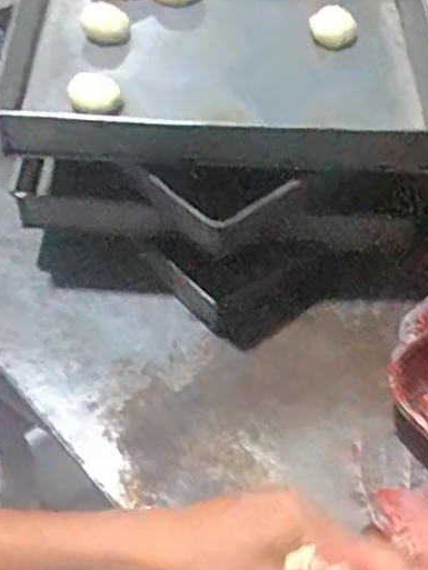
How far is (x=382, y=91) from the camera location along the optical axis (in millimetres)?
828

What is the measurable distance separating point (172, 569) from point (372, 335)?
1.620ft

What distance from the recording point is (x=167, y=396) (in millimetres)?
772

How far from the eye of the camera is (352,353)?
0.777 metres

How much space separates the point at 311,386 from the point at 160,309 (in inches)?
8.12

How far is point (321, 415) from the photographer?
0.765 meters

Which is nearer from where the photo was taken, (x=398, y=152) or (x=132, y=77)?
(x=398, y=152)

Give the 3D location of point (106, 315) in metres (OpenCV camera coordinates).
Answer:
(-0.127, 0.036, 0.844)

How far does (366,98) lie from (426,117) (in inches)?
3.06

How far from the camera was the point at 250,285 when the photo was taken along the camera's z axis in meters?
0.820

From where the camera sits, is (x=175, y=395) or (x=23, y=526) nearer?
(x=23, y=526)

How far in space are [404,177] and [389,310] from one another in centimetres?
18.7

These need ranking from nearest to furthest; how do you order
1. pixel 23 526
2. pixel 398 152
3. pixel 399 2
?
pixel 23 526
pixel 398 152
pixel 399 2

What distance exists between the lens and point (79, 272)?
2.854 feet

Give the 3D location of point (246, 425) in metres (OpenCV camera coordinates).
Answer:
(0.035, 0.150, 0.755)

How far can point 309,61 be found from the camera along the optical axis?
874mm

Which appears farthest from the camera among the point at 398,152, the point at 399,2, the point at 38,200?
the point at 399,2

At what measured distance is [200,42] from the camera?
893 millimetres

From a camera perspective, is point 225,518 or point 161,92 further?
point 161,92

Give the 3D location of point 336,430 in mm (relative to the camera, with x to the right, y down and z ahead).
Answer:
(132, 157, 760)

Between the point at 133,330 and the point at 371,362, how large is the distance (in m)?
0.272

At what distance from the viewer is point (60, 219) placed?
0.821 meters

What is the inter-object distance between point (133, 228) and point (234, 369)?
0.644 feet
